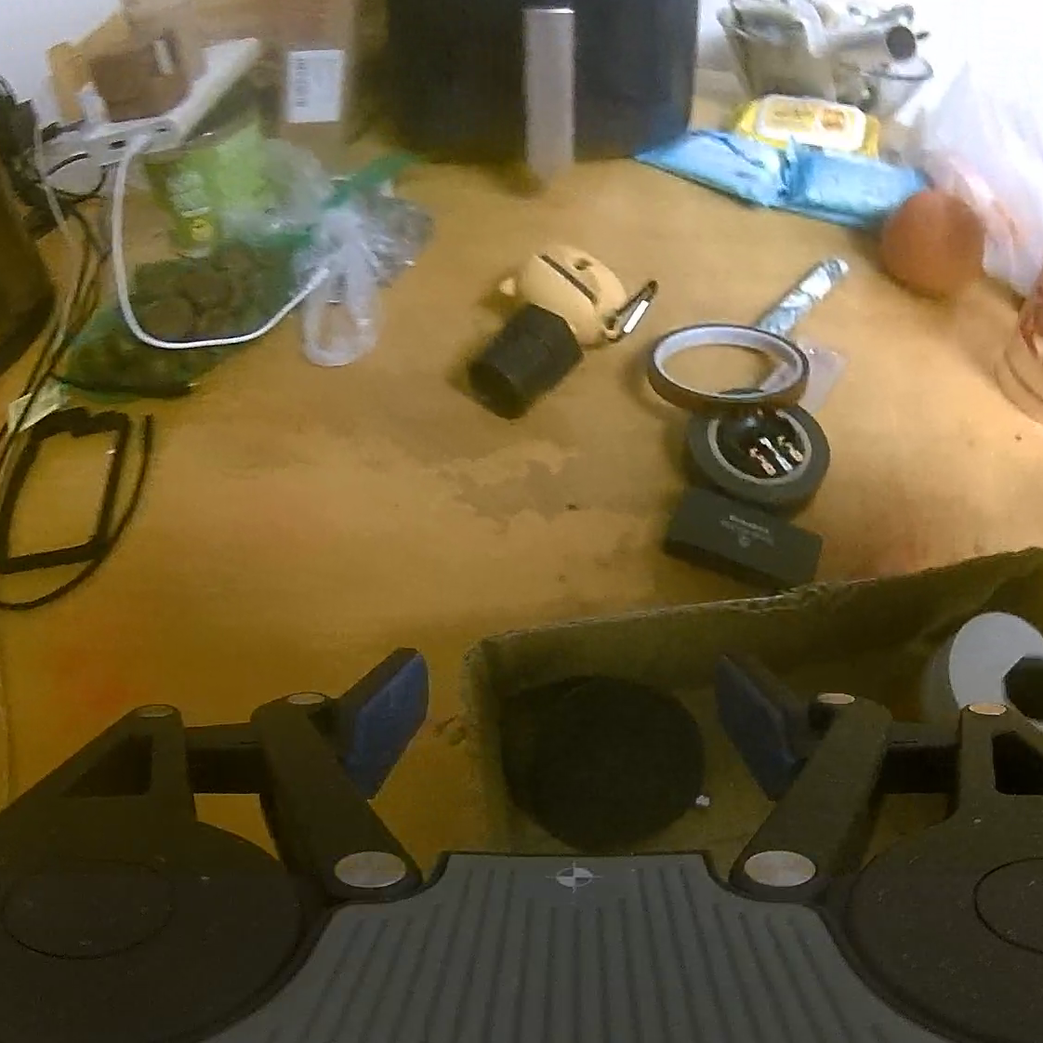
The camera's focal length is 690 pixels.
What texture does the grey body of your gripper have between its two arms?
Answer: It has raised parallel ridges running along it.
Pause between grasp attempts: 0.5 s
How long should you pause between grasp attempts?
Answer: 0.5 seconds
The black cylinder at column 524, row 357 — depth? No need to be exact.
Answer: 13 inches
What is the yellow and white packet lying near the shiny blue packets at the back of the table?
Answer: A pack of wipes
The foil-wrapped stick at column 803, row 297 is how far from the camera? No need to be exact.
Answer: 16 inches
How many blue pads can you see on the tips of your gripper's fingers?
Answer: There are two blue pads.
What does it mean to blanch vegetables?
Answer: Boil them briefly, then cool them in ice water
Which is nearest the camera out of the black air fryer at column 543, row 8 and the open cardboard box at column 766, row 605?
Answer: The open cardboard box
